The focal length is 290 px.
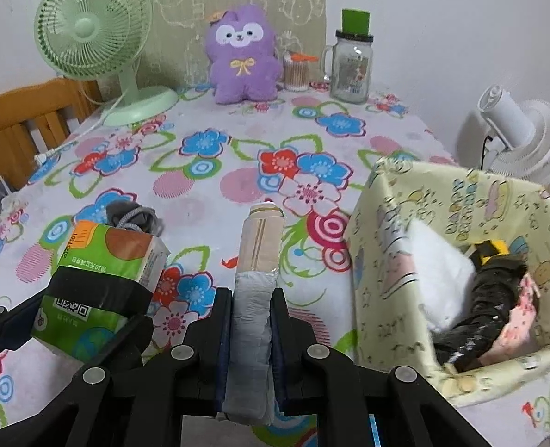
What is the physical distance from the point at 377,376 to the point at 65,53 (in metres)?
0.552

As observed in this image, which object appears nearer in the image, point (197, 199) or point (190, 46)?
point (197, 199)

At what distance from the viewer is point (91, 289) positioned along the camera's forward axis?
0.112 meters

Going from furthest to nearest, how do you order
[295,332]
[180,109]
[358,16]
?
1. [180,109]
2. [358,16]
3. [295,332]

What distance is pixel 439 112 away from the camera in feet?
2.165

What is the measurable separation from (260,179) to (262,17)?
395mm

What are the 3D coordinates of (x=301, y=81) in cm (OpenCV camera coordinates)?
(6.0, -29.4, 54.0)

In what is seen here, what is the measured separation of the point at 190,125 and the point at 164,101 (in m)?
0.128

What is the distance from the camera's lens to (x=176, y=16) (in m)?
0.479

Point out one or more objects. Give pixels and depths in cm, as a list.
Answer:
- yellow fabric bin (398, 251): 13.5 cm
- rolled beige-and-white cloth (255, 279): 11.0 cm

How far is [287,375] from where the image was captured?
0.235 feet

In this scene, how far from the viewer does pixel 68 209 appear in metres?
0.302

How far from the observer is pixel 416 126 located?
0.458 metres

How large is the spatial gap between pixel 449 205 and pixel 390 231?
9.9 centimetres

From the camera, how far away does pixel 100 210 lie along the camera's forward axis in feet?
0.978

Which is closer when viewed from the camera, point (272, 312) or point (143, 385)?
point (143, 385)

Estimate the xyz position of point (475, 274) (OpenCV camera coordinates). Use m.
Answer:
(0.168, 0.041, 0.191)

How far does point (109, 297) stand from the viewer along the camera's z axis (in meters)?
0.112
